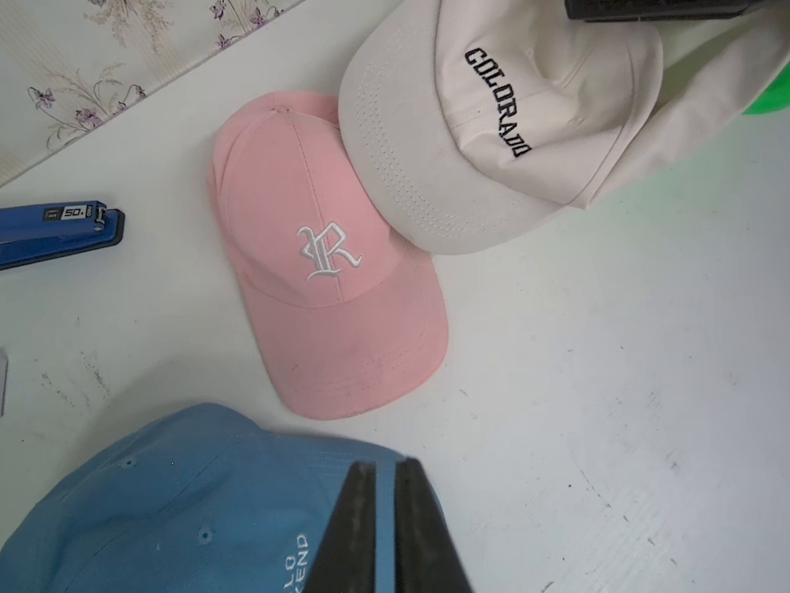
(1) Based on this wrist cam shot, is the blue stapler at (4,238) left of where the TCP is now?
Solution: yep
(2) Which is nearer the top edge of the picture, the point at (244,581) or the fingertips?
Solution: the fingertips
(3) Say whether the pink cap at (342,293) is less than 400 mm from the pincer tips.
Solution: yep
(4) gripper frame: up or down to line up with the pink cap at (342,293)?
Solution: down
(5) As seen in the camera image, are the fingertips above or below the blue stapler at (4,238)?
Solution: below
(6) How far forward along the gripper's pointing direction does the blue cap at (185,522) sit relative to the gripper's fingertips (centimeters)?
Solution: 6.6 cm
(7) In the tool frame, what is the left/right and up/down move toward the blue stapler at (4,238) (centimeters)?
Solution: left: 34.8 cm and down: 7.3 cm
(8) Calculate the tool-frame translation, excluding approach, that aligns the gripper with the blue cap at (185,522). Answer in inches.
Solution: left: 4.1 in and down: 5.0 in
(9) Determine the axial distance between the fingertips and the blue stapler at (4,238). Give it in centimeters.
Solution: 27.3 cm
